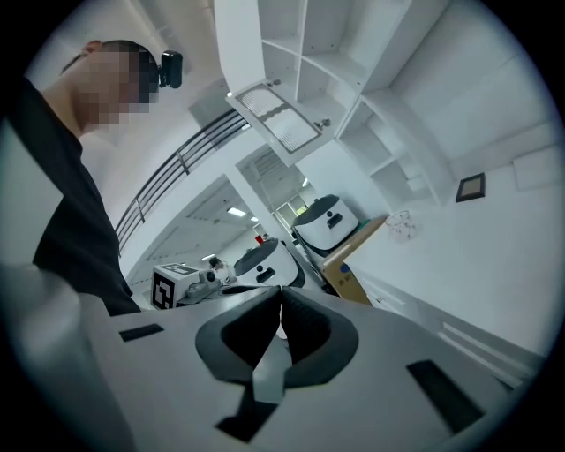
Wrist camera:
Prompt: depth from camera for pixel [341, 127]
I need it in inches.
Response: 20.1 in.

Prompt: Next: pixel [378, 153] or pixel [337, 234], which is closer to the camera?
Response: Pixel [378, 153].

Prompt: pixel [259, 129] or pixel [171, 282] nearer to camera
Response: Pixel [171, 282].

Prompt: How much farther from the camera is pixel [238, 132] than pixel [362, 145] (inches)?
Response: 64.8 in.

